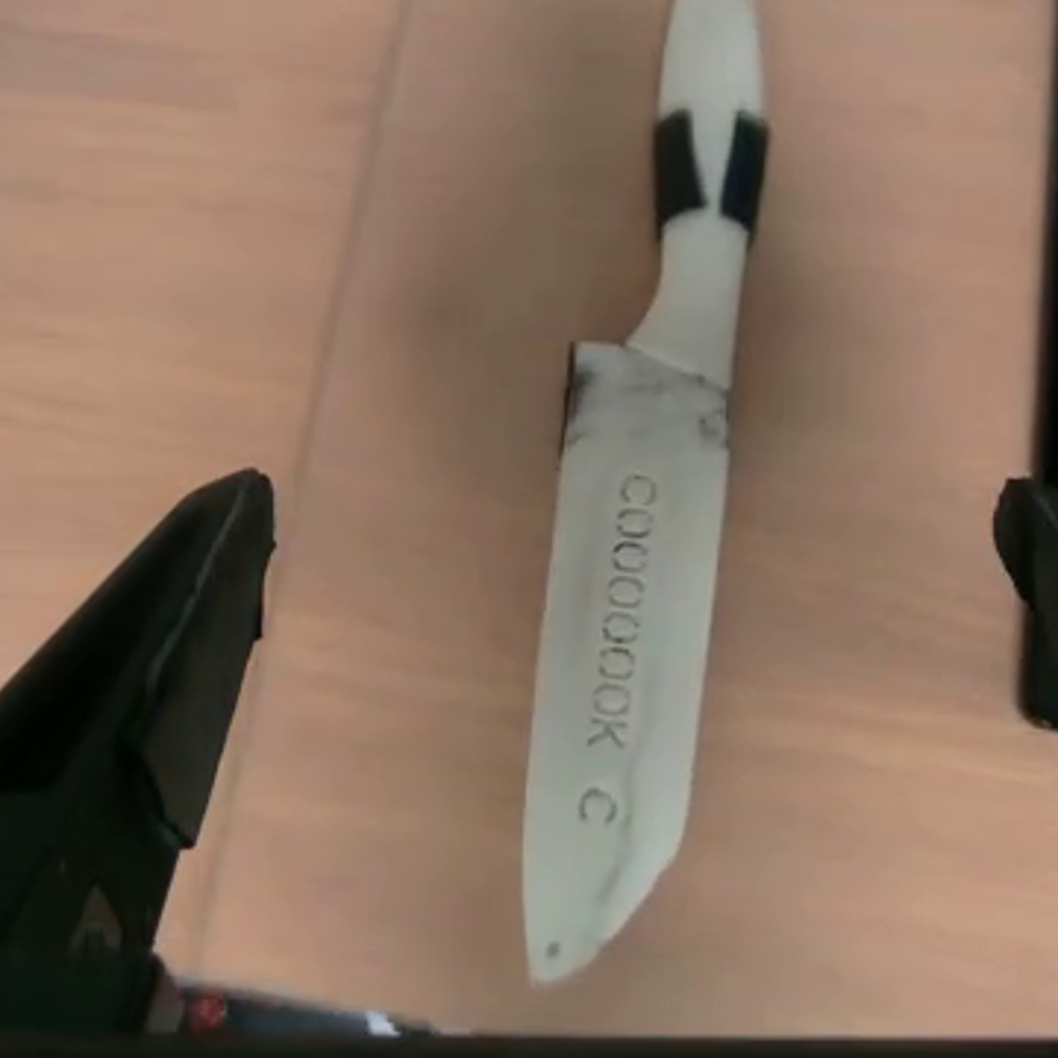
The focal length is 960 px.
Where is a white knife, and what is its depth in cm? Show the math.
Position in the image: (645, 427)
Edge pixels: (563, 482), (723, 501)
Span in pixels = sqrt((723 - 563)**2 + (501 - 482)**2) = 161 px
Physical span ~ 4.1 cm
Depth = focal length * physical span / span in pixels = 960 * 4.1 / 161 = 24.4 cm
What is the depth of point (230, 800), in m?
0.241
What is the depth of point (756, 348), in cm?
26.3
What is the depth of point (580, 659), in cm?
23.6
